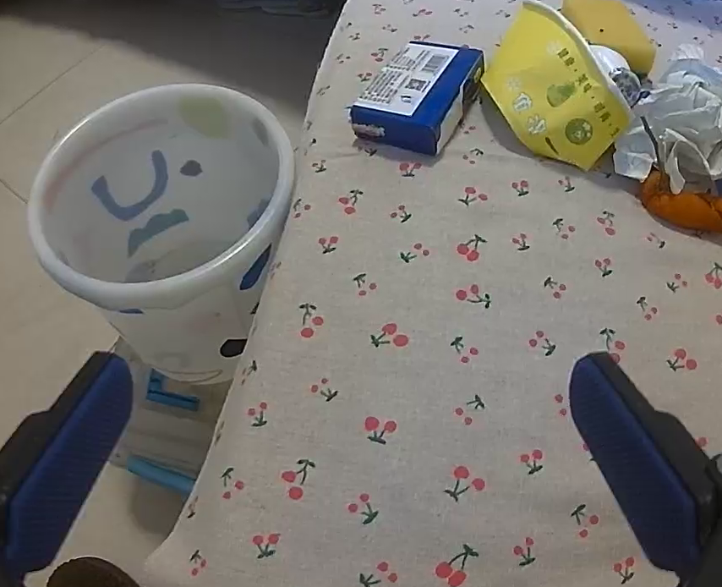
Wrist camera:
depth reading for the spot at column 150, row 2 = 102.6 cm.
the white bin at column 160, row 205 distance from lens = 44.2 cm.
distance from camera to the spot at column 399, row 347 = 23.9 cm.
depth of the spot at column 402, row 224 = 27.8 cm.
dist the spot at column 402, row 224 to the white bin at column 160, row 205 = 26.5 cm.
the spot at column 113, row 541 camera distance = 45.9 cm.
